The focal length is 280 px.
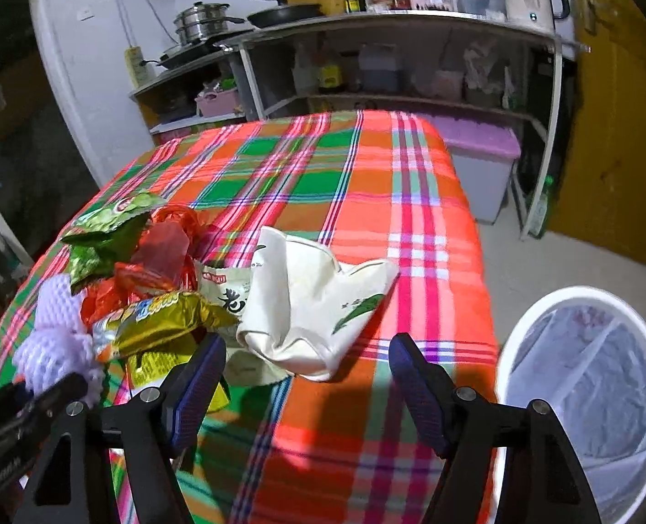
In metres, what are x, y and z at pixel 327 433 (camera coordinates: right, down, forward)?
(0.003, 0.082, 0.116)

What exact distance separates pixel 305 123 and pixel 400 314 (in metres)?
0.358

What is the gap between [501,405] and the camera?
6.8 centimetres

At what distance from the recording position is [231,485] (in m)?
0.098

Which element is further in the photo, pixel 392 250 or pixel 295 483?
pixel 392 250

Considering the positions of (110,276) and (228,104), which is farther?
(228,104)

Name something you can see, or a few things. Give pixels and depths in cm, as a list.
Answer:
- yellow wrapper [156,325]: 11.9 cm
- white crumpled bag [307,307]: 14.2 cm
- trash bin [518,339]: 17.2 cm

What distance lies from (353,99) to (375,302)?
1176 mm

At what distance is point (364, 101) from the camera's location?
1049 millimetres

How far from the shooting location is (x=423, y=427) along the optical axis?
72mm

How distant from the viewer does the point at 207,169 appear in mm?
345

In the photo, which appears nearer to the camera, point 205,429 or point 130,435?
point 130,435

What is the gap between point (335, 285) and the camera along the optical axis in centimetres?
16.0

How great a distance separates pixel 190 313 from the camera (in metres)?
0.117

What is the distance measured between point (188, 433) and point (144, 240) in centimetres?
12.3

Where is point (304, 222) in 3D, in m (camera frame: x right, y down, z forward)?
(-0.015, -0.033, 0.229)

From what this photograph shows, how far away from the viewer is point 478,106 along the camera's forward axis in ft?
2.642
